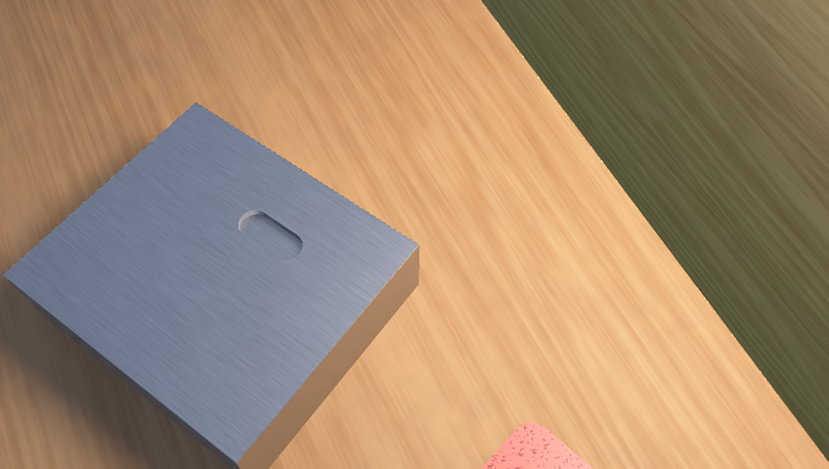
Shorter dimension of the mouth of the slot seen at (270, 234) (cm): 2
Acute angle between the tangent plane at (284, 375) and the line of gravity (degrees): 90
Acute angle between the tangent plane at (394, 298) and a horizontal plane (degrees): 90
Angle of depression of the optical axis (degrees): 60
